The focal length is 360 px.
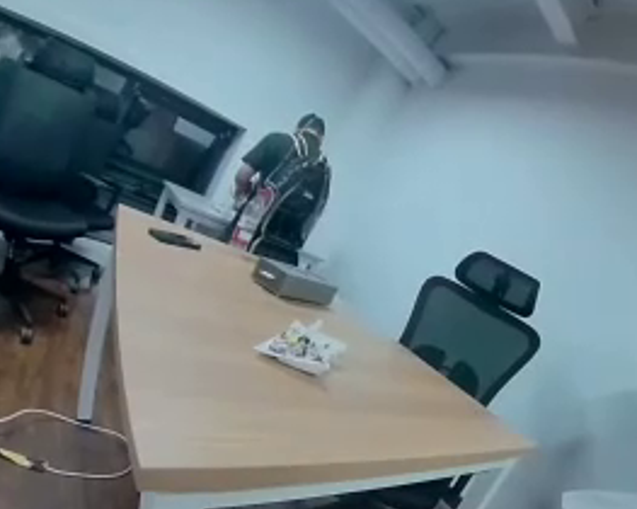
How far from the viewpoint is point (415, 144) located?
286.8 centimetres

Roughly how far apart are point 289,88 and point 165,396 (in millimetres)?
3312

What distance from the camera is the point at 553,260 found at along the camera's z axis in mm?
1601

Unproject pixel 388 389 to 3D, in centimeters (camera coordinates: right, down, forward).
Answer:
(12.3, 25.4, 67.5)

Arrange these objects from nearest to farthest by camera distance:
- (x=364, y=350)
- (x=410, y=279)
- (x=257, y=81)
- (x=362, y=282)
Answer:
(x=364, y=350) < (x=410, y=279) < (x=362, y=282) < (x=257, y=81)

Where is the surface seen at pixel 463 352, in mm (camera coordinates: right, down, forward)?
(529, 354, 1281)

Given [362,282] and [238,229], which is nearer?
[238,229]

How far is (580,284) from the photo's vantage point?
1434mm

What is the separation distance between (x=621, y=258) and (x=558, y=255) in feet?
1.063

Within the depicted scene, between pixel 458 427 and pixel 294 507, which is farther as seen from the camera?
pixel 294 507

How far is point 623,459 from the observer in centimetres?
93.8

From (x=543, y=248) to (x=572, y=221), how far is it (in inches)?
8.17

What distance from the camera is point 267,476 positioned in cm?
32.6

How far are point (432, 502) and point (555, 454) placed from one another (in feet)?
2.730

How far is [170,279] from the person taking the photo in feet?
2.566

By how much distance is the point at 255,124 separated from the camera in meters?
3.329

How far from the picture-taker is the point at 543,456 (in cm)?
121.7

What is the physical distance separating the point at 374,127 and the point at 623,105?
6.756 ft

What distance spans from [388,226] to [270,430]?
2.380 m

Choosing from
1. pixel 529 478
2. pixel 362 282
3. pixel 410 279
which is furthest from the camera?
pixel 362 282

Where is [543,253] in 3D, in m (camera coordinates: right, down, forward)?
(1.101, -0.069, 1.660)

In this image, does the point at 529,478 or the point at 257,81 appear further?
the point at 257,81

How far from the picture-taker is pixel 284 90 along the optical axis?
3326 mm
